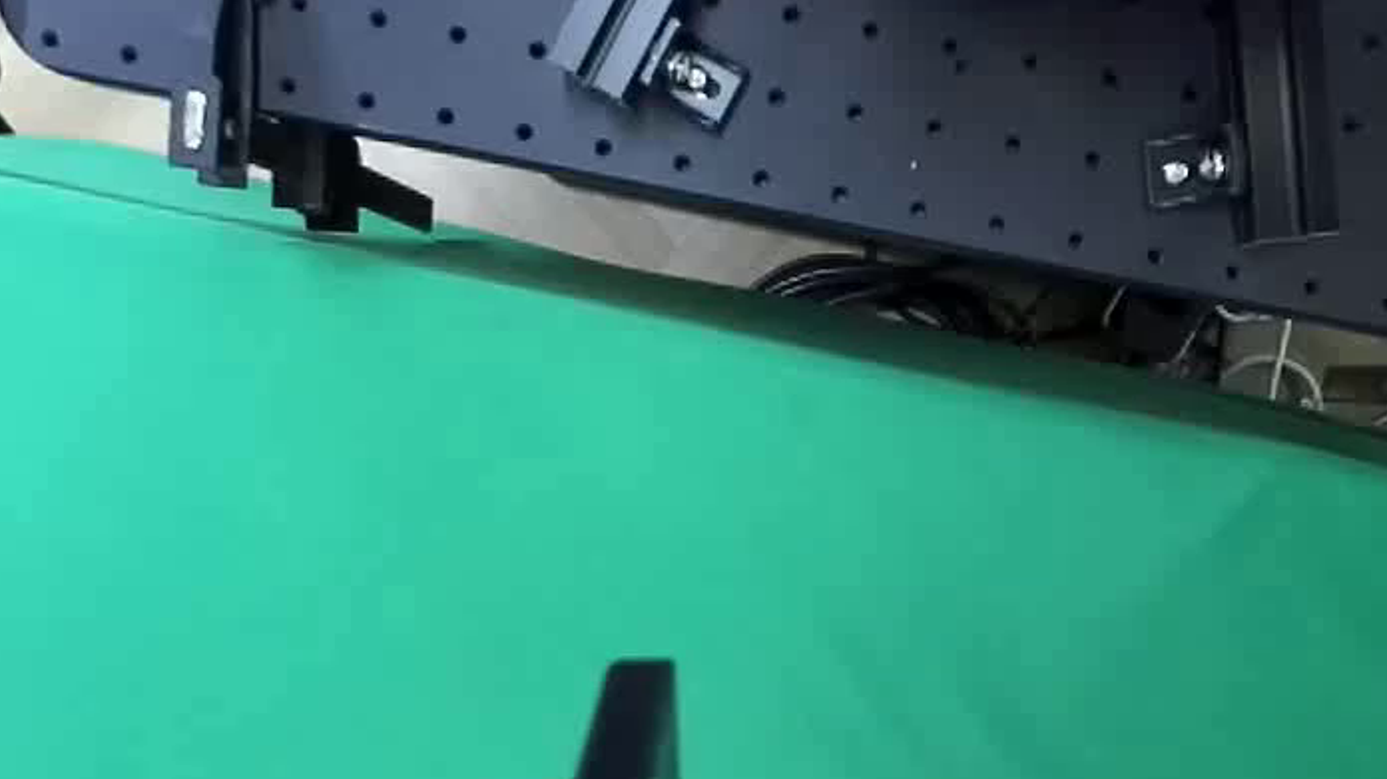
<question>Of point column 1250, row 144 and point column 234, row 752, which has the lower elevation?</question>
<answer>point column 234, row 752</answer>
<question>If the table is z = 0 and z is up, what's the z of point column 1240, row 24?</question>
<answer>1.1 inches</answer>
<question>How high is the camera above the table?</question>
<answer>22.3 inches</answer>
